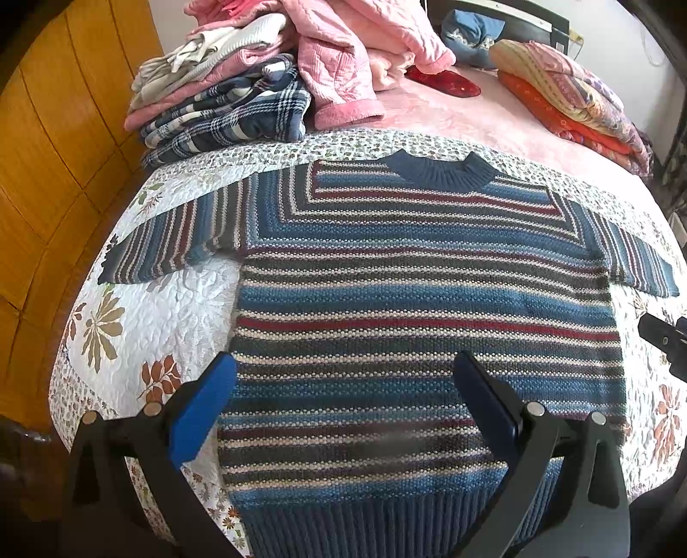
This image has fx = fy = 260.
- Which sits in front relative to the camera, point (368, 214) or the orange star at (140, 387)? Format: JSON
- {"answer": null}
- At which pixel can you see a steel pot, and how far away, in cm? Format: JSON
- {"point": null, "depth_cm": null}
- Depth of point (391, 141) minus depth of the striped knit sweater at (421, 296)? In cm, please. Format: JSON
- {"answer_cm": 17.4}
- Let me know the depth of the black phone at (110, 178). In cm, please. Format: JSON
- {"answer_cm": null}
